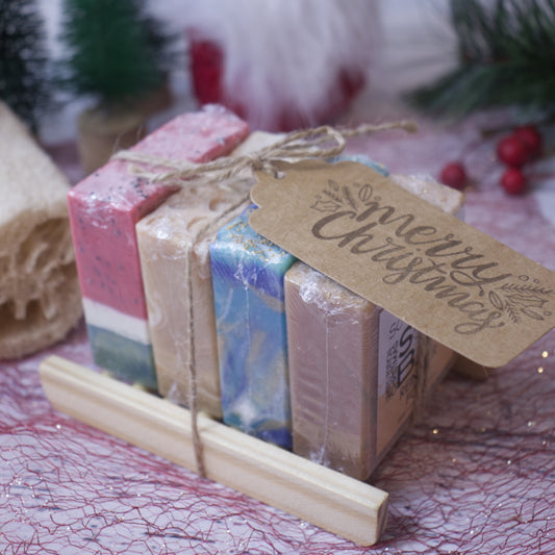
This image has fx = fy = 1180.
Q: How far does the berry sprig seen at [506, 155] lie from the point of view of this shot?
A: roughly 20.0 inches
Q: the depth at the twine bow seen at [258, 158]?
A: roughly 14.8 inches
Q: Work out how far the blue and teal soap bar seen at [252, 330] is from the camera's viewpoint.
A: roughly 14.1 inches
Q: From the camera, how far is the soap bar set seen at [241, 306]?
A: roughly 14.0 inches
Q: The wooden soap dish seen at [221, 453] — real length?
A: roughly 4.7 inches
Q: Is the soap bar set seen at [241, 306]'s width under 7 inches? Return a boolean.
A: true
